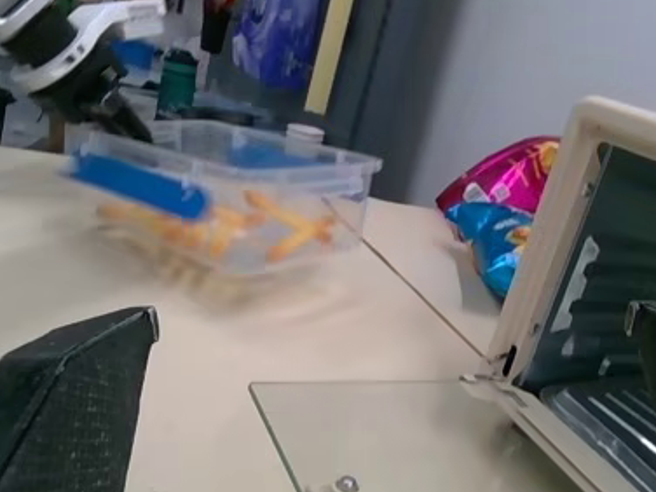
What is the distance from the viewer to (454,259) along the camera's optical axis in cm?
70.6

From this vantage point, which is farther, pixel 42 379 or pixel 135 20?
pixel 135 20

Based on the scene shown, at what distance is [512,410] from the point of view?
0.372 m

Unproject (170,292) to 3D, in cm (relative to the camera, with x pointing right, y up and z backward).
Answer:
(-11.0, -3.2, -49.0)

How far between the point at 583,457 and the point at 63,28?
44.0 cm

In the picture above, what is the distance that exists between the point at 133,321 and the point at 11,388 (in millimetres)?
26

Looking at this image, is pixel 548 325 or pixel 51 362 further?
pixel 548 325

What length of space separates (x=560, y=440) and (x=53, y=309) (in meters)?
0.305

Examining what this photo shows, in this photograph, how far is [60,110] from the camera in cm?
52.9

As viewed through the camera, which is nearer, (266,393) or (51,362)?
(51,362)

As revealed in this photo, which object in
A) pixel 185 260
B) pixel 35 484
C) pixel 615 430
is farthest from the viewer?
pixel 185 260

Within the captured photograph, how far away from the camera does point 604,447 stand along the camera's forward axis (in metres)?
0.347

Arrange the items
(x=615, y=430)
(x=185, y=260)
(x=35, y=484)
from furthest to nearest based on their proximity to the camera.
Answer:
(x=185, y=260), (x=615, y=430), (x=35, y=484)

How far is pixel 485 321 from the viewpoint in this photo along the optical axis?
56.8cm

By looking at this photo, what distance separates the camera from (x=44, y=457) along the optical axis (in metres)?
0.068

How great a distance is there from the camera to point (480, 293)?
63.0 cm

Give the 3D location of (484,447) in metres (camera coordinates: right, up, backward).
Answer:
(0.086, -0.111, -0.374)

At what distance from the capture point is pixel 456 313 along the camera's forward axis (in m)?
0.574

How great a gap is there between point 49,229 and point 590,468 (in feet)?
1.365

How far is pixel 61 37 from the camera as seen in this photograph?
50.1 cm

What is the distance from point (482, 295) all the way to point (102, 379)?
1.866ft

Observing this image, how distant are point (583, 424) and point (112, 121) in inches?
15.72

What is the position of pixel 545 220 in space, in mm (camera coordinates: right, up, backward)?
(118, 14, -369)
